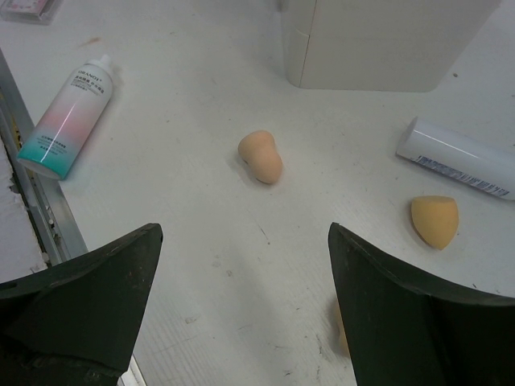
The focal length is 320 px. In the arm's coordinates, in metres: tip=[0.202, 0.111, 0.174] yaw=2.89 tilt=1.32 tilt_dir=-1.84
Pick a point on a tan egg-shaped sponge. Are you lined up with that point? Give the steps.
Tan egg-shaped sponge: pixel (435, 216)
Spot straight below the gripper: (244, 287)
Gap right in the picture ≈ 0.177 m
Gap up in the picture ≈ 0.059 m
Picture right, in the arm's axes = (cos(yaw), sin(yaw)) = (cos(2.89), sin(2.89)) = (-0.969, 0.249)
Picture up, in the arm's axes = (-sin(yaw), cos(yaw)) = (-0.249, -0.969)
Move = gap right × picture right + gap up × picture up = 0.177 × (-0.969, 0.249) + 0.059 × (-0.249, -0.969) = (-0.186, -0.013) m
New position = tip + move = (0.202, 0.111) + (-0.186, -0.013) = (0.016, 0.098) m
Length of the move = √((-0.186)² + (-0.013)²) = 0.186 m
Lined up (within 0.02 m)? 0.186 ≥ 0.02, so no
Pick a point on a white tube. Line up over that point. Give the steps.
White tube: pixel (484, 166)
Spot straight below the gripper: (244, 287)
Gap right in the picture ≈ 0.236 m
Gap up in the picture ≈ 0.111 m
Picture right, in the arm's axes = (cos(yaw), sin(yaw)) = (cos(2.89), sin(2.89)) = (-0.969, 0.249)
Picture up, in the arm's axes = (-sin(yaw), cos(yaw)) = (-0.249, -0.969)
Move = gap right × picture right + gap up × picture up = 0.236 × (-0.969, 0.249) + 0.111 × (-0.249, -0.969) = (-0.256, -0.049) m
New position = tip + move = (0.202, 0.111) + (-0.256, -0.049) = (-0.054, 0.062) m
Length of the move = √((-0.256)² + (-0.049)²) = 0.261 m
Already lined up (within 0.02 m)? 0.261 ≥ 0.02, so no
